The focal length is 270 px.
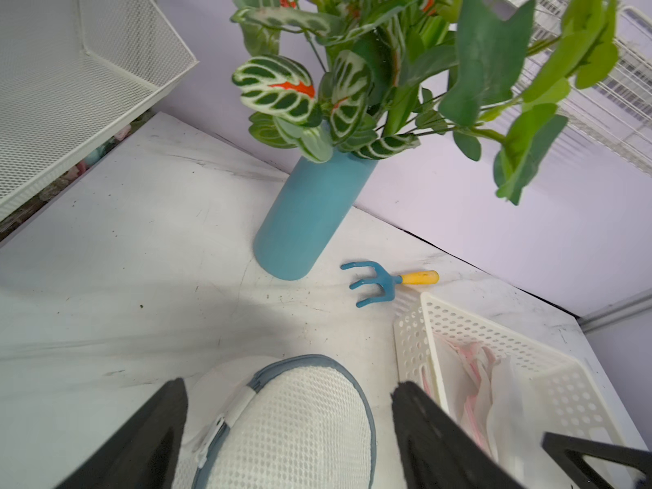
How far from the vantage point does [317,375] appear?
214 mm

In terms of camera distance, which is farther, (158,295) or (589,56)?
(158,295)

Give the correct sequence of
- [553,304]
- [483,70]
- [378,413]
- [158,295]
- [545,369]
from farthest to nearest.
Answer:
[553,304]
[545,369]
[378,413]
[158,295]
[483,70]

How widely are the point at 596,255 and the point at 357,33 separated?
791mm

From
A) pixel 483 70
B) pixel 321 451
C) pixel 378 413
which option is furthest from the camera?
pixel 378 413

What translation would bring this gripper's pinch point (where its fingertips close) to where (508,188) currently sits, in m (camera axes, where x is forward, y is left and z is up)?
(0.075, -0.114, 0.080)

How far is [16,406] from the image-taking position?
20.5cm

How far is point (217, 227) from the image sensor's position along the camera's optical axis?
40.9 cm

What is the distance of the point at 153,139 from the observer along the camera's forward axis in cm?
45.0

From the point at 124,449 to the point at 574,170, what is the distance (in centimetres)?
70.8

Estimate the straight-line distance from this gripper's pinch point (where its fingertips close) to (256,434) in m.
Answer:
0.104

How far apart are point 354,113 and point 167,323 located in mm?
287

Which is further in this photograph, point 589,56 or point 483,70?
point 589,56

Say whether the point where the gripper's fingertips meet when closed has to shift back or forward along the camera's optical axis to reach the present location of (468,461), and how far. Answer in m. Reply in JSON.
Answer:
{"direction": "back", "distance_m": 0.029}

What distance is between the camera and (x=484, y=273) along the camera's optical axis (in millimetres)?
717

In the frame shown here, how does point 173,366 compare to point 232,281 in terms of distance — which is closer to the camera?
point 173,366

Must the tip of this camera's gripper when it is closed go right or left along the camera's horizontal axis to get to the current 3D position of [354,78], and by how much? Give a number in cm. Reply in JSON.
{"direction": "right", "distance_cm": 2.8}

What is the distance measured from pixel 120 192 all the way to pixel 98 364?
0.742 feet

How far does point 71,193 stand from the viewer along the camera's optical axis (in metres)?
0.328

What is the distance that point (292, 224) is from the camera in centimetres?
33.9

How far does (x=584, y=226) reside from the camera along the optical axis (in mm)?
625

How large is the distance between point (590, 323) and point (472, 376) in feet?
1.890

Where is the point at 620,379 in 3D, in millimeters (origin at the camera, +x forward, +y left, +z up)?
(746, -691, -300)

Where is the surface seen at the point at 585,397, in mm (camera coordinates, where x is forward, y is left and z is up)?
(496, -410, -230)

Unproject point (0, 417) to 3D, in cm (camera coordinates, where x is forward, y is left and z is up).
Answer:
(19.7, 26.9, -13.4)

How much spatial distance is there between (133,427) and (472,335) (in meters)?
0.519

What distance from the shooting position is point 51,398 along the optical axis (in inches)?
8.59
